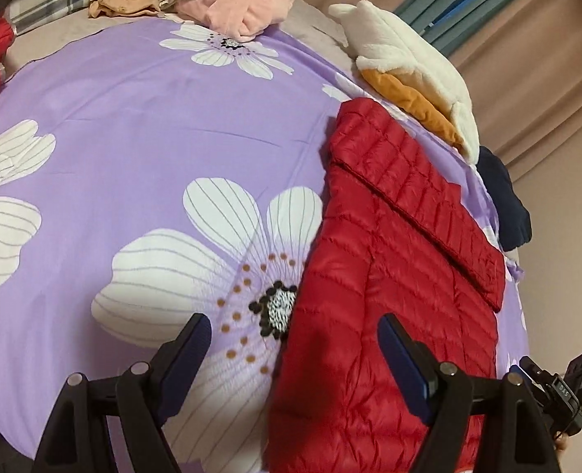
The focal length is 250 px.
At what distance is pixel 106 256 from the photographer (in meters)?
0.129

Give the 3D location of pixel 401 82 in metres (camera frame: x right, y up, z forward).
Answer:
(0.255, 0.369, 0.477)

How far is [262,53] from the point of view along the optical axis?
41.9 centimetres

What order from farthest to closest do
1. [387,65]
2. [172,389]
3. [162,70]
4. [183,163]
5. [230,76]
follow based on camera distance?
1. [387,65]
2. [230,76]
3. [162,70]
4. [183,163]
5. [172,389]

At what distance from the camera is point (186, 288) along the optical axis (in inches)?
5.87

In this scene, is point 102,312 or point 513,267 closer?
point 102,312

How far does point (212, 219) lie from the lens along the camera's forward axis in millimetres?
185

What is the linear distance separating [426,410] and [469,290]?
1.126 ft

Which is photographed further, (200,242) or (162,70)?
(162,70)

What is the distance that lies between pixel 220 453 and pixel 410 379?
119 mm

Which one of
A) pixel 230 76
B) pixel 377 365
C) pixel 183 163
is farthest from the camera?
pixel 230 76

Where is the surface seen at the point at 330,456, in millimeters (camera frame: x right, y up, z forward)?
(23, -132, 109)

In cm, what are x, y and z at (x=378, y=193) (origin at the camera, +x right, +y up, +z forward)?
(10.4, 5.2, 28.8)

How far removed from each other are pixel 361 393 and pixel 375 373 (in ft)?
0.061

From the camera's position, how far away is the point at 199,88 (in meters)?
0.260

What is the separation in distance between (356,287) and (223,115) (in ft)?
0.745

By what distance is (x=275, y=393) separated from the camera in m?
0.135

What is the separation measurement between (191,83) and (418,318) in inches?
14.48

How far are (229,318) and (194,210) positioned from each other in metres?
0.084

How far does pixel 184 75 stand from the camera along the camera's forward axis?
10.19 inches

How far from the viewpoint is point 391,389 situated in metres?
0.153

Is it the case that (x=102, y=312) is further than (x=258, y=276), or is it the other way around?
(x=258, y=276)

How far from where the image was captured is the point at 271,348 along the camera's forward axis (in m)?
0.157
